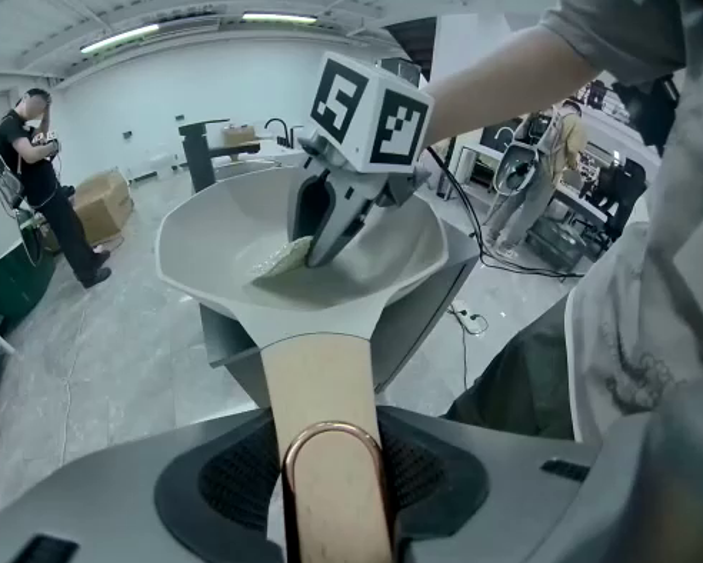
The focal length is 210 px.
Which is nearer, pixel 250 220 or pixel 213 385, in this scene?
pixel 250 220

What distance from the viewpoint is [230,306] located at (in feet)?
0.377

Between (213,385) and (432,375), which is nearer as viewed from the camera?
(213,385)

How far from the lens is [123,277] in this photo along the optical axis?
1.178 meters

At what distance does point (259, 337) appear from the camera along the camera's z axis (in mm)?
103

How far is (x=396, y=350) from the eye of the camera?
59.8 cm

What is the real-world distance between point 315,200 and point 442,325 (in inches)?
50.96

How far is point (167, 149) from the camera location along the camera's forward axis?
3.074 metres

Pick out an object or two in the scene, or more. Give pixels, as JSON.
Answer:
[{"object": "wooden handle", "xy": [319, 402]}]

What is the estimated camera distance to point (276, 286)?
0.234 m

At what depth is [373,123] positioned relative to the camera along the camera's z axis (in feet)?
0.410

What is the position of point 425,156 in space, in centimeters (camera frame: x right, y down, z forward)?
(103.7, -172.2, 277.9)

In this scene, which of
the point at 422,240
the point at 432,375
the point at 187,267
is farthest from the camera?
the point at 432,375

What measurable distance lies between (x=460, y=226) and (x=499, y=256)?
581mm

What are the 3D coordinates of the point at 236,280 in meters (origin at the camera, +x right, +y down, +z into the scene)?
(-0.138, -0.003, 0.238)

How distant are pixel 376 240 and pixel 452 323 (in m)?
1.250

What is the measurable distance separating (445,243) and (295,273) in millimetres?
165

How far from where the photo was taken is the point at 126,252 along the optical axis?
4.620ft
